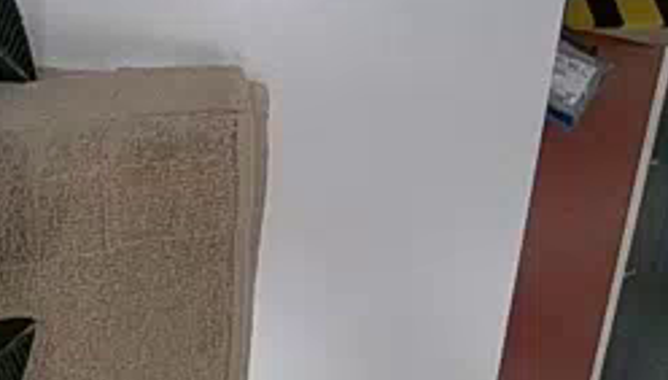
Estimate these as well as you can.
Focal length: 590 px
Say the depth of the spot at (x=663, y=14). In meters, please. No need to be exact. About 1.81m from the camera.
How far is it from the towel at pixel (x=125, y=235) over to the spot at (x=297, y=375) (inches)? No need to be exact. Somewhere around 5in.
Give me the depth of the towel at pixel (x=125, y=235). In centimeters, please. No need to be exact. Depth: 22cm.
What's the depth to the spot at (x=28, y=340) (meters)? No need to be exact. Looks like 0.19m.
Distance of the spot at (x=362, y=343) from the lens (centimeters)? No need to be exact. The camera is 33cm from the spot at (x=362, y=343).
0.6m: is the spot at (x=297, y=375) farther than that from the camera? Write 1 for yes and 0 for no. 0
